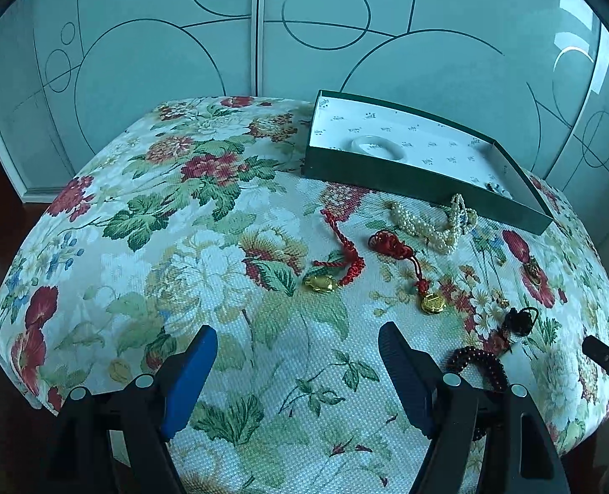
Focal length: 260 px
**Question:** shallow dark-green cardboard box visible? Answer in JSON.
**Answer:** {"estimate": true}

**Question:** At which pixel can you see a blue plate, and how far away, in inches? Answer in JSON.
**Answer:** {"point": null, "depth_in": null}

